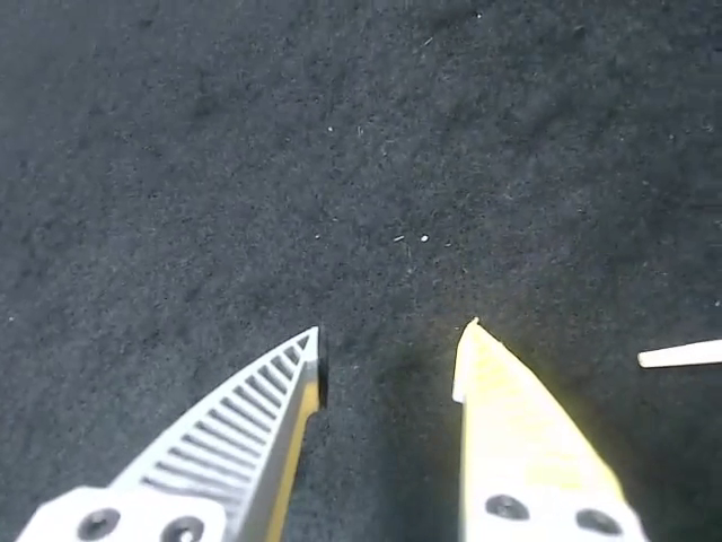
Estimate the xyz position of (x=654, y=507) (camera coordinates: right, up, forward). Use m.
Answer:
(0.075, -0.060, 0.130)

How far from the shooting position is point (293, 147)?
0.17 m

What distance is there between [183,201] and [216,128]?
0.092ft

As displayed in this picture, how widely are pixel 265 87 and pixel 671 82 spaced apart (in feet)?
0.43

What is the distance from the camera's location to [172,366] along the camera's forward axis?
6.51 inches

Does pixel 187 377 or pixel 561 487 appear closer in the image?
pixel 561 487

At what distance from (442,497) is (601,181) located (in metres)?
0.10

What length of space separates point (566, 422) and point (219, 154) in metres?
0.14

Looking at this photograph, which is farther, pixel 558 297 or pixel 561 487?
pixel 558 297

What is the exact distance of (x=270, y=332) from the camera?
16.0 centimetres

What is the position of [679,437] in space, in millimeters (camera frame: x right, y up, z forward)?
(83, -43, 133)

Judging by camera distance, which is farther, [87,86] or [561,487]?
[87,86]

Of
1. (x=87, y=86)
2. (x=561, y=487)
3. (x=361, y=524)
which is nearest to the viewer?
(x=561, y=487)

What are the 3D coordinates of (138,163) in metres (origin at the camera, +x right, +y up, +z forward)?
(-0.079, 0.038, 0.183)

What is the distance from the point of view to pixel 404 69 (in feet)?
0.56

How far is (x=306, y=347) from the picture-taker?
4.73 inches

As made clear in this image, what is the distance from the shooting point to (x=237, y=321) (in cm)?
16.3

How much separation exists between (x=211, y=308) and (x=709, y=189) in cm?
15.5

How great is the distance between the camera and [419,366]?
0.485 feet

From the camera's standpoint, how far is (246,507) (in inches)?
3.05

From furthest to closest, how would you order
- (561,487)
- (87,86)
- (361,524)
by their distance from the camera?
(87,86) > (361,524) > (561,487)

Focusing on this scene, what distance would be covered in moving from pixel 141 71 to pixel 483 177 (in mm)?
131

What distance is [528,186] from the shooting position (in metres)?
0.16
